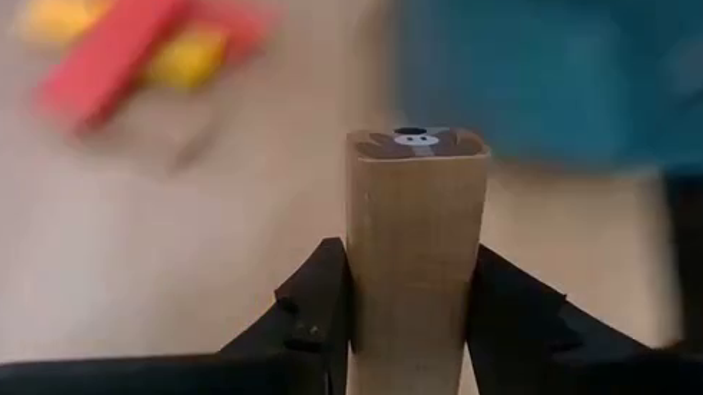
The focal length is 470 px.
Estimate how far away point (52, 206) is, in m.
0.198
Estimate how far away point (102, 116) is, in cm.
20.2
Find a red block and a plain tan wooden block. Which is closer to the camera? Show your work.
Red block: at (86, 86), depth ≈ 18.9 cm
Plain tan wooden block: at (417, 168), depth ≈ 7.9 cm
Comparison: 7.9 < 18.9
Closer to the camera: plain tan wooden block
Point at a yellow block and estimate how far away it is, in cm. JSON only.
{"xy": [69, 5], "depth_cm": 21.3}
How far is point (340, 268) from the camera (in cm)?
9.1
